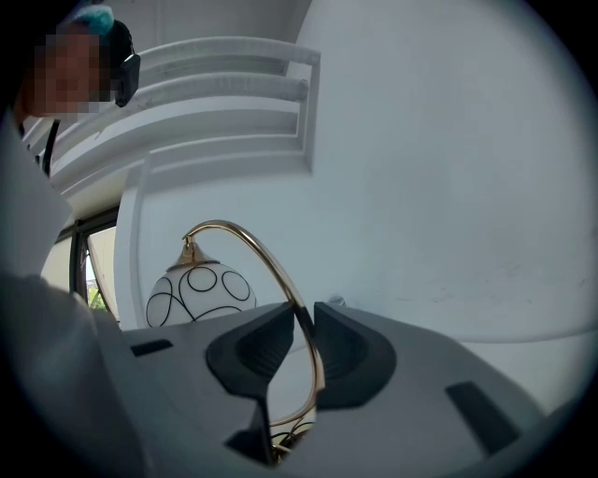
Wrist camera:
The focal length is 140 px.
does the camera sit more than 20 inches from the spot at (308, 141)
Yes
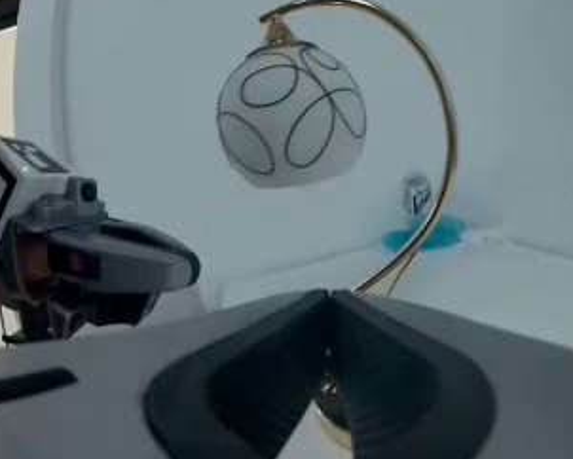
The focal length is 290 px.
does the camera sit more than 10 inches from the spot at (272, 241)
Yes
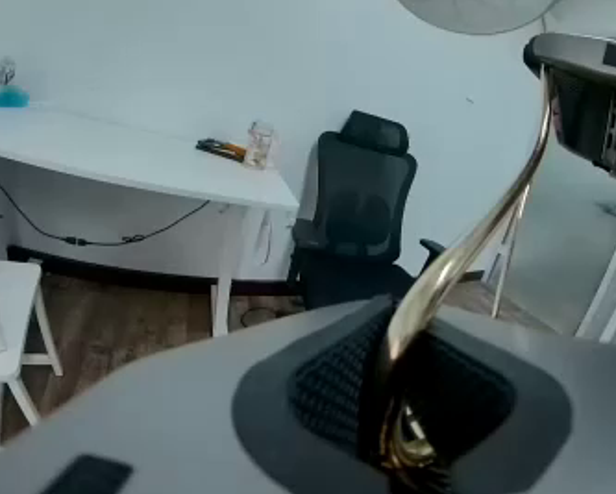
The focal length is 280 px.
does the camera sit more than 90 inches from the spot at (424, 28)
No
